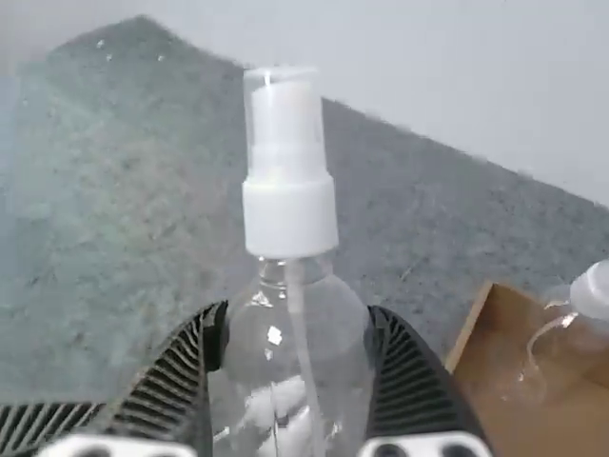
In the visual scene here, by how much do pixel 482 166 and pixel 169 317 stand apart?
15.30 inches

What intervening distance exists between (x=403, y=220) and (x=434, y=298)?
0.093 metres

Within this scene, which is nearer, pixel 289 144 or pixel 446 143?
pixel 289 144

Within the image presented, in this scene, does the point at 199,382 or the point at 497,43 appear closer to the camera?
the point at 199,382

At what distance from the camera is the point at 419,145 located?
539mm

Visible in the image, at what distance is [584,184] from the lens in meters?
0.494

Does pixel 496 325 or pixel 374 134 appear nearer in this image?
pixel 496 325

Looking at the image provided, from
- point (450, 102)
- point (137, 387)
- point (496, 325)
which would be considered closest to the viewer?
point (137, 387)

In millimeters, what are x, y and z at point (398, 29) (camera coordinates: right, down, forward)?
(101, -235, 508)

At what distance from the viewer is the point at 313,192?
10.5 centimetres

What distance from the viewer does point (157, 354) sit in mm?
102

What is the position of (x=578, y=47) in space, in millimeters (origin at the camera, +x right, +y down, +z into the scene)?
(257, -177, 416)

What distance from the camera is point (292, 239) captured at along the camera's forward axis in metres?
0.105

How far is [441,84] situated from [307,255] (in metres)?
0.477

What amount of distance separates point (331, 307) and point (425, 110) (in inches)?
19.23

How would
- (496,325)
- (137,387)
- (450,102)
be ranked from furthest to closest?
(450,102)
(496,325)
(137,387)

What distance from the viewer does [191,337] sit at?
11.0cm

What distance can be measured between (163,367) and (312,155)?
6.1cm

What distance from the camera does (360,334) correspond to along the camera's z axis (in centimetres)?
12.0

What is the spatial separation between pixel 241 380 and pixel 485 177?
0.458 metres

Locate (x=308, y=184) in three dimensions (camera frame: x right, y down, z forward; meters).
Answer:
(-0.001, -0.011, 0.105)

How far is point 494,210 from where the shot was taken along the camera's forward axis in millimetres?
472

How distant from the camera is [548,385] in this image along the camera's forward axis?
0.355 meters
